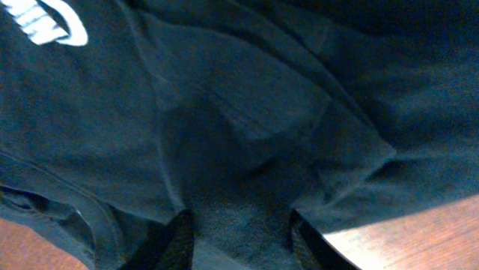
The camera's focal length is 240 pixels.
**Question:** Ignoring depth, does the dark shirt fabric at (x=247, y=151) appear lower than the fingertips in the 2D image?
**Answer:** No.

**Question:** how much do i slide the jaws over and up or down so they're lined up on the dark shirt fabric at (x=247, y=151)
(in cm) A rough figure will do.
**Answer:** Right: 0 centimeters, then up: 2 centimeters.

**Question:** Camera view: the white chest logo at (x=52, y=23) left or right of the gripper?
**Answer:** Left.

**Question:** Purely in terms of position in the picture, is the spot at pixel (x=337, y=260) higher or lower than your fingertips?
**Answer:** Lower.

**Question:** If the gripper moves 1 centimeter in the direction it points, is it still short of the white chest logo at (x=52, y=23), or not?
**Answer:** Yes.

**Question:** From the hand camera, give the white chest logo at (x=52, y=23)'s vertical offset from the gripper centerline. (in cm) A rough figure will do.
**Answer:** Up: 7 centimeters.

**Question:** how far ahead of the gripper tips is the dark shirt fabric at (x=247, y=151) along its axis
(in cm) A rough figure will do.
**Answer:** 2 centimeters.

